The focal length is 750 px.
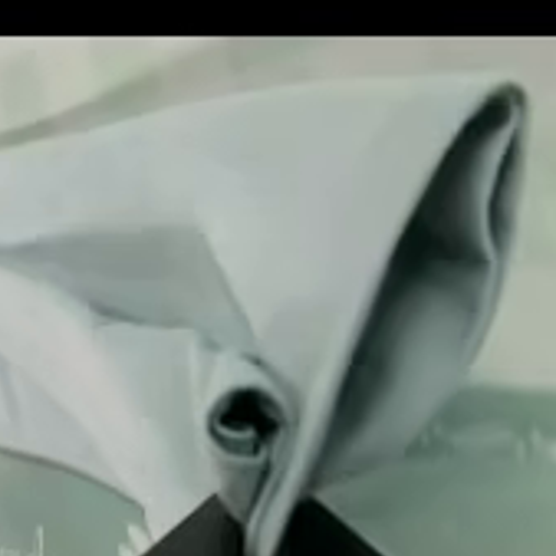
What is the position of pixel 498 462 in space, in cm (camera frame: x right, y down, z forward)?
(7.6, 6.3, 25.7)

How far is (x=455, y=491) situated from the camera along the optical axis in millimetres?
268

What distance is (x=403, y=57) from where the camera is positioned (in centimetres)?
25.2

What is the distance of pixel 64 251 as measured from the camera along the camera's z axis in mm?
358

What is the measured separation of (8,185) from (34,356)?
0.088 meters

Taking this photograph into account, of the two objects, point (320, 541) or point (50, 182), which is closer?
point (320, 541)

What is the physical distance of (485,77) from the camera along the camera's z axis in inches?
9.21

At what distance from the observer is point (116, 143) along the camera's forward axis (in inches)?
13.44

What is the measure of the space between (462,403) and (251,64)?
0.480ft

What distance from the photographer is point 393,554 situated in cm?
28.8

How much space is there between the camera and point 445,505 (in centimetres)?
27.1

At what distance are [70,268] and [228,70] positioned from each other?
0.124m

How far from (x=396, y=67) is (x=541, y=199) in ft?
0.211

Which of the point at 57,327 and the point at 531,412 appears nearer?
the point at 531,412

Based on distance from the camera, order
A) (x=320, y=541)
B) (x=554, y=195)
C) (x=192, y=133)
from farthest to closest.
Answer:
(x=192, y=133)
(x=554, y=195)
(x=320, y=541)

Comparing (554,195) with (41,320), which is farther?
(41,320)

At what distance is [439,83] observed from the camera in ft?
0.798

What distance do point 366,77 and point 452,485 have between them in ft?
0.477

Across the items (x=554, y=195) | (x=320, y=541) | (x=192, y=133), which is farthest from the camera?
(x=192, y=133)

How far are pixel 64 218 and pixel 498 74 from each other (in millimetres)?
209

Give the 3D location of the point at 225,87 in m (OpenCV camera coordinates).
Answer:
(-0.021, -0.074, 0.301)

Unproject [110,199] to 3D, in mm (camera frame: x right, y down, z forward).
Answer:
(-74, -35, 337)

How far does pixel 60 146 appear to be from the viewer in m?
0.368
